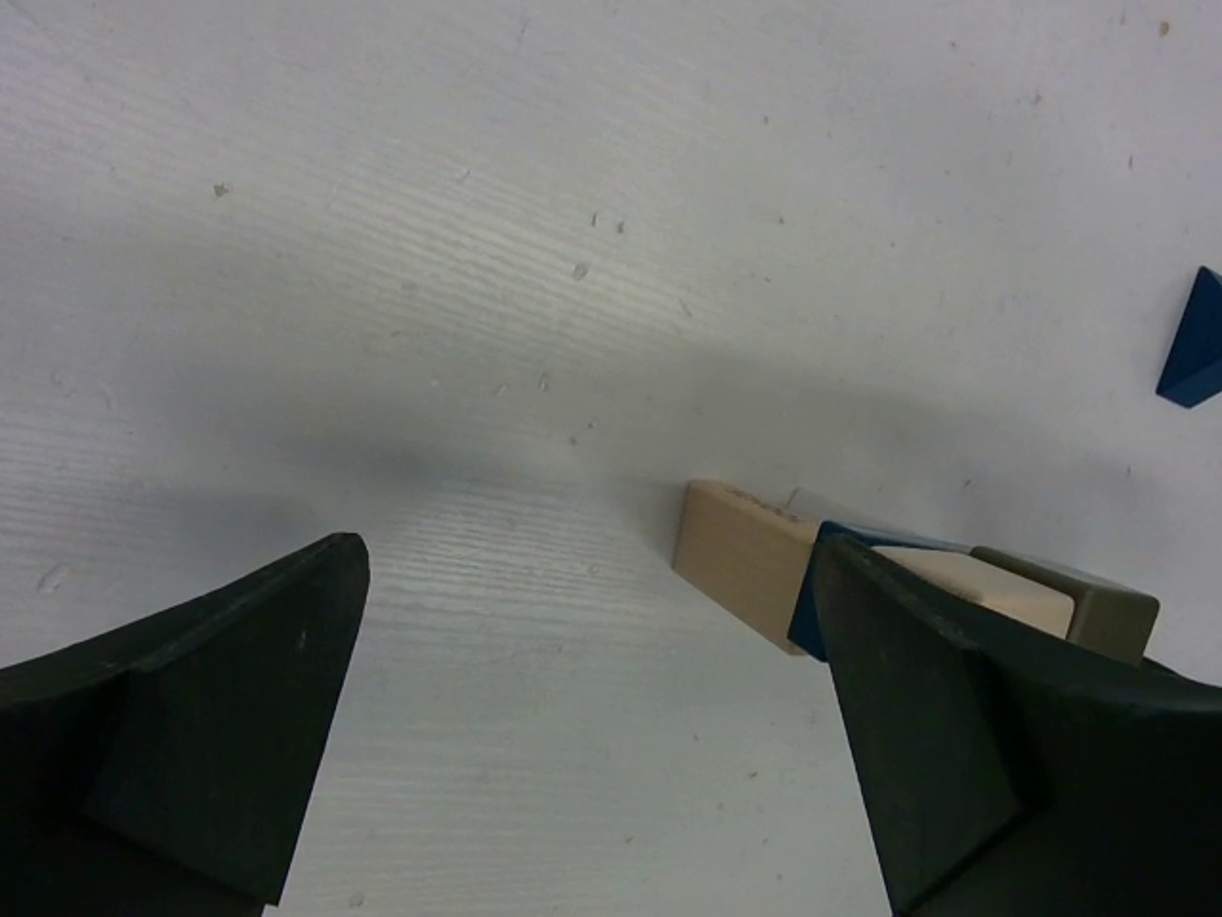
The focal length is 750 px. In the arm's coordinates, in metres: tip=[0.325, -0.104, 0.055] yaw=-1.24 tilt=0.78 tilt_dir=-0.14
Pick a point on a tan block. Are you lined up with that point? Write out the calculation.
Tan block: pixel (749, 545)
Where the gripper would land, going straight down: (490, 515)
Error right in the image ≈ 0.062 m
Error up in the image ≈ -0.007 m
Image right, in the arm's axes = (cos(yaw), sin(yaw)) = (cos(-1.24), sin(-1.24)) = (0.325, -0.946)
Image up, in the arm's axes = (-sin(yaw), cos(yaw)) = (0.946, 0.325)
Move = error right × image right + error up × image up = 0.062 × (0.325, -0.946) + (-0.007) × (0.946, 0.325) = (0.014, -0.061) m
Goal = tip + move = (0.325, -0.104) + (0.014, -0.061) = (0.339, -0.165) m
Length of the move = √(0.014² + (-0.061)²) = 0.063 m
Lined up (within 0.02 m)? 0.063 ≥ 0.02, so no
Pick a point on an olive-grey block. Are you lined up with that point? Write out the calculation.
Olive-grey block: pixel (1093, 602)
Where the gripper would land, going straight down: (490, 515)
Error right in the image ≈ 0.100 m
Error up in the image ≈ -0.006 m
Image right, in the arm's axes = (cos(yaw), sin(yaw)) = (cos(-1.24), sin(-1.24)) = (0.325, -0.946)
Image up, in the arm's axes = (-sin(yaw), cos(yaw)) = (0.946, 0.325)
Move = error right × image right + error up × image up = 0.100 × (0.325, -0.946) + (-0.006) × (0.946, 0.325) = (0.027, -0.097) m
Goal = tip + move = (0.325, -0.104) + (0.027, -0.097) = (0.352, -0.201) m
Length of the move = √(0.027² + (-0.097)²) = 0.101 m
Lined up (within 0.02 m)? 0.101 ≥ 0.02, so no
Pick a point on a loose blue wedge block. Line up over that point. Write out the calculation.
Loose blue wedge block: pixel (1194, 344)
Where the gripper would land, going straight down: (490, 515)
Error right in the image ≈ 0.312 m
Error up in the image ≈ 0.050 m
Image right, in the arm's axes = (cos(yaw), sin(yaw)) = (cos(-1.24), sin(-1.24)) = (0.325, -0.946)
Image up, in the arm's axes = (-sin(yaw), cos(yaw)) = (0.946, 0.325)
Move = error right × image right + error up × image up = 0.312 × (0.325, -0.946) + 0.050 × (0.946, 0.325) = (0.149, -0.279) m
Goal = tip + move = (0.325, -0.104) + (0.149, -0.279) = (0.474, -0.383) m
Length of the move = √(0.149² + (-0.279)²) = 0.316 m
Already lined up (within 0.02 m)? 0.316 ≥ 0.02, so no
